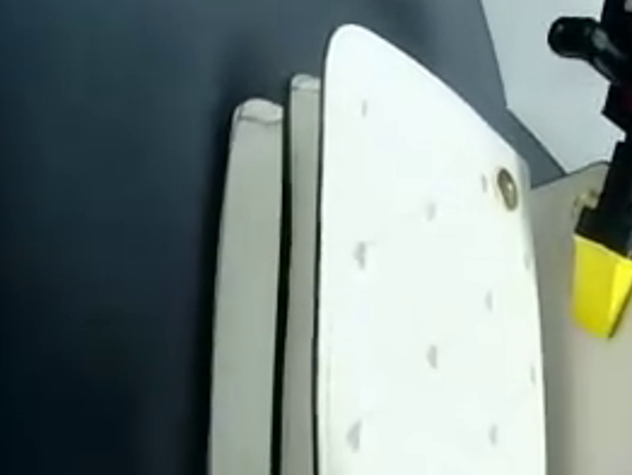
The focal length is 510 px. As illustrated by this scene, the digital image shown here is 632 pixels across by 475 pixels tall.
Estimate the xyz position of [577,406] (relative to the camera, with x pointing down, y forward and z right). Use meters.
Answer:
(0.066, 0.187, 0.112)

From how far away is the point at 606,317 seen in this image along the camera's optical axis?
0.603 feet

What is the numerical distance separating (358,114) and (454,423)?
9.9 centimetres

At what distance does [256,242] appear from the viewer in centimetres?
17.1

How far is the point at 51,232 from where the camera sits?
127mm

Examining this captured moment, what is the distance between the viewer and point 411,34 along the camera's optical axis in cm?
32.1

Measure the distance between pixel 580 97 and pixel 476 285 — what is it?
0.330 metres

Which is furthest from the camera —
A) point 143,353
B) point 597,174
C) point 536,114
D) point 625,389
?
point 536,114

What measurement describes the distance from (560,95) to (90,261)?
412 millimetres

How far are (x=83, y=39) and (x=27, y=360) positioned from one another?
0.103 m

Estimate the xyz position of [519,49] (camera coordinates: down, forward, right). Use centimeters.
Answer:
(-18.4, 42.8, 18.5)

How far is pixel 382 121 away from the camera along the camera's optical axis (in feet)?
0.512

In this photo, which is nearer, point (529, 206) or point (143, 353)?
point (143, 353)

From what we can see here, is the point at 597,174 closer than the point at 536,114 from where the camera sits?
Yes

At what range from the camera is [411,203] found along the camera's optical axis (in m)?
0.157

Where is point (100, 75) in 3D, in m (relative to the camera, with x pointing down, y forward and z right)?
(-0.055, 0.149, -0.068)

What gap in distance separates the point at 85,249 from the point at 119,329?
0.98 inches

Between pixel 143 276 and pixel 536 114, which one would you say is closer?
pixel 143 276

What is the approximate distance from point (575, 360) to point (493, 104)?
0.886 feet

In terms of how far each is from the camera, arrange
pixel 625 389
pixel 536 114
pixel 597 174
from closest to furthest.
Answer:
1. pixel 625 389
2. pixel 597 174
3. pixel 536 114

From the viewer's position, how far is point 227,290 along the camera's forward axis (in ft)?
0.534

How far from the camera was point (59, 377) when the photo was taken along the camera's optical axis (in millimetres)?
119

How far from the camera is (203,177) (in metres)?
0.171
